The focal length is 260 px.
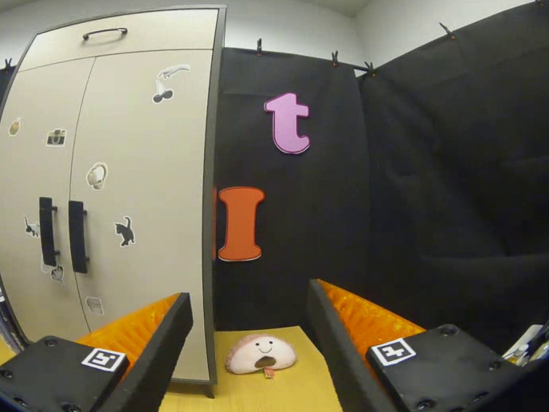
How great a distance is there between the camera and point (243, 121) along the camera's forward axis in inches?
43.33

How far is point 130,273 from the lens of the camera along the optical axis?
1.231 feet

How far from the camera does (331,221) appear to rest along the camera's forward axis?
3.861 feet

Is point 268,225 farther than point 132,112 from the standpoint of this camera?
Yes

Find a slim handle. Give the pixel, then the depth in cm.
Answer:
(104, 33), 33.4 cm

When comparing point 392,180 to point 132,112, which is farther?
point 392,180

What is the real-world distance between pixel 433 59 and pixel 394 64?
0.242 meters

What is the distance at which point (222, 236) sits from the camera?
3.453 ft

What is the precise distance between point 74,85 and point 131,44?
153mm

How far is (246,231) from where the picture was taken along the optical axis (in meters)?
1.074

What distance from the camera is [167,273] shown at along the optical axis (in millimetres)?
389

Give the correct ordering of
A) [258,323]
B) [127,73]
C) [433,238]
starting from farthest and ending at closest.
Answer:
1. [258,323]
2. [433,238]
3. [127,73]

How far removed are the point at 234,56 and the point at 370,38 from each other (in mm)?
1059

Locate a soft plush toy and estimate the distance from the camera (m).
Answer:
(260, 354), 0.605 m

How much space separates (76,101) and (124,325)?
0.483 meters

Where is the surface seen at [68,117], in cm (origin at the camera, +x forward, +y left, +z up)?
(33.4, 38.4, 18.1)

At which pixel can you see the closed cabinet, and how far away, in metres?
(130, 206), 0.370 metres

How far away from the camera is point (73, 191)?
0.345 metres

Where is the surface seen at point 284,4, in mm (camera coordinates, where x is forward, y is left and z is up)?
(1384, -148, 1755)

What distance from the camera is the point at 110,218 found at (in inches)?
14.30
